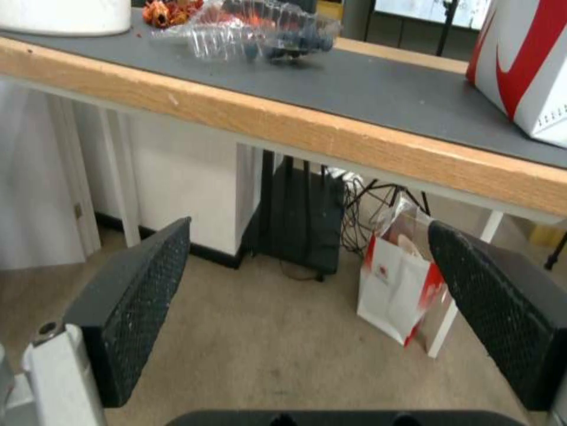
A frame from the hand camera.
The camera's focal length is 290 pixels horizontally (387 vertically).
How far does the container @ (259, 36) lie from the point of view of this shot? Roughly 38 centimeters.
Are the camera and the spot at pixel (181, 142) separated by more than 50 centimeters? yes
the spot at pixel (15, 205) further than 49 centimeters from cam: yes
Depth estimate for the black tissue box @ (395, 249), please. This photo doesn't show any black tissue box.
